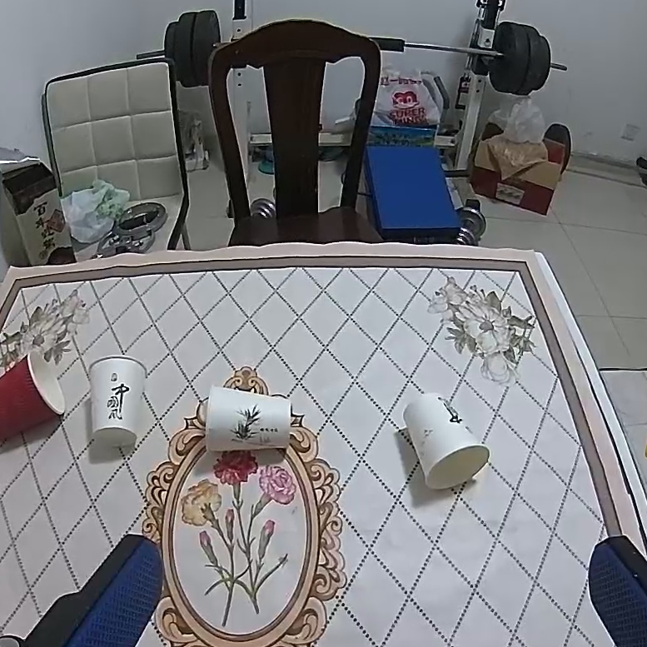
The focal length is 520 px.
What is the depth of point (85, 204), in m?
1.122
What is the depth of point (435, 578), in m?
0.485
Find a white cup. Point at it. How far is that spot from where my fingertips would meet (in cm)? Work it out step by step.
Where the fingertips would meet: pixel (379, 534), depth ≈ 12.9 cm
White cup: pixel (450, 456), depth ≈ 49.9 cm
Ahead = object depth - fingertip depth = 49.9 - 12.9 = 37.0 cm
Right of the fingertips ≈ 7.3 cm
Down from the fingertips ≈ 2.6 cm
Total distance = √(ahead² + right² + down²) = √(37.0² + 7.3² + 2.6²) = 37.8 cm
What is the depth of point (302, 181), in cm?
125.0
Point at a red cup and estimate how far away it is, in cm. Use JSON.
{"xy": [25, 395], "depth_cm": 48.5}
